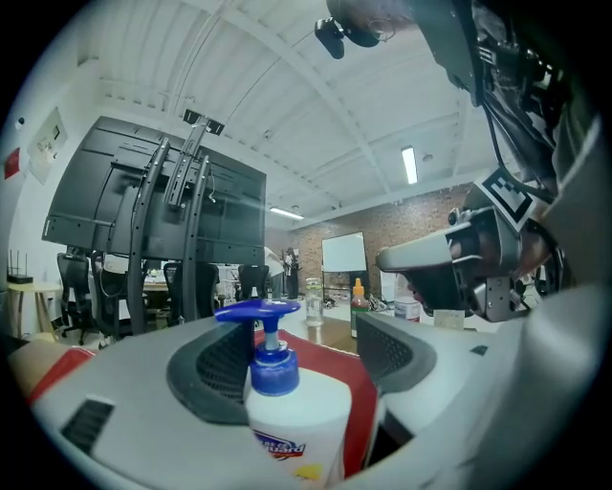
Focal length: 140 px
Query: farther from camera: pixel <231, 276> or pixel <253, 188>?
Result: pixel <231, 276>
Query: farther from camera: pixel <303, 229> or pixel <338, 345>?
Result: pixel <303, 229>
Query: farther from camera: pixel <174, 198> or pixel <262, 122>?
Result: pixel <262, 122>
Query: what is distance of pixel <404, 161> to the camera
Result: 2.01 m
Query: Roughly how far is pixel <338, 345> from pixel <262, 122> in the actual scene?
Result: 2.60 m
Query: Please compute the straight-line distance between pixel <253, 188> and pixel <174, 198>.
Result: 0.55 m
